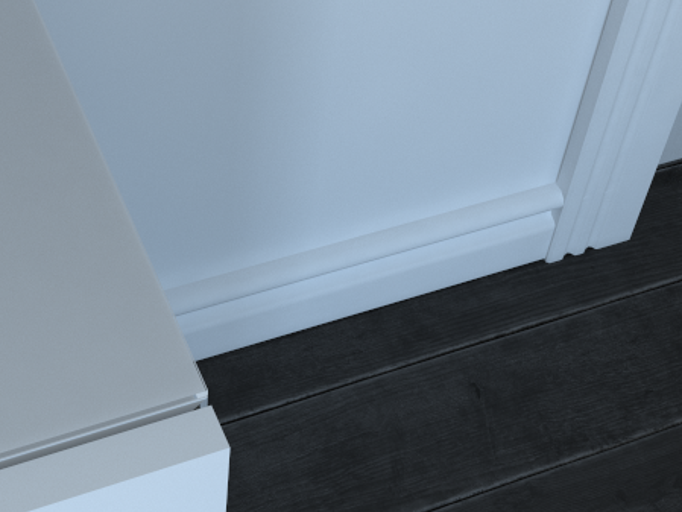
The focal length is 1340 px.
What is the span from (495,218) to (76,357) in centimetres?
901

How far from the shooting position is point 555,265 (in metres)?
1.67

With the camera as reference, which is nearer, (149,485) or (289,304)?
(149,485)

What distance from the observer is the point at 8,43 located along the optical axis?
33.5 ft

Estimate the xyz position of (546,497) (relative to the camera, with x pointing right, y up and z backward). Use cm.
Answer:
(22, -25, -146)

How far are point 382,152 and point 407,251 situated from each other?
0.59ft

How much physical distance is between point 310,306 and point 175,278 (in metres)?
0.18

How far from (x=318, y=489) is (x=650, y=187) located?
64cm

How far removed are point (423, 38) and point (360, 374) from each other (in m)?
0.42

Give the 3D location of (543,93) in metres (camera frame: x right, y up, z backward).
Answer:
(0.22, 0.18, -1.46)

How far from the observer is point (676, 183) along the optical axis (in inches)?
70.4

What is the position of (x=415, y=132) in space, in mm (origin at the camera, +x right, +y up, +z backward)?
(78, 131, -1421)

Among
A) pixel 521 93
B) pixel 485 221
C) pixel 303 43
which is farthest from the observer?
pixel 485 221

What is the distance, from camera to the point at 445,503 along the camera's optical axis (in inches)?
56.8

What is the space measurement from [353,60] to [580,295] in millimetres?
506

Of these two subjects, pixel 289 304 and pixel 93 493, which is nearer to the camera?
pixel 93 493

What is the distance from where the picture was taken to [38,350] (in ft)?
33.4

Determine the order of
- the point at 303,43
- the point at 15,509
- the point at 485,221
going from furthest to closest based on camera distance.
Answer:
1. the point at 485,221
2. the point at 303,43
3. the point at 15,509

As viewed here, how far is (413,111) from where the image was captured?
1393 millimetres

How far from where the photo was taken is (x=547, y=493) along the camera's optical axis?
146 cm

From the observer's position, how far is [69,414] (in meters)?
10.2

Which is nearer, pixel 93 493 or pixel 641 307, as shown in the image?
pixel 93 493

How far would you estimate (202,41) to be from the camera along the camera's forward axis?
1193mm
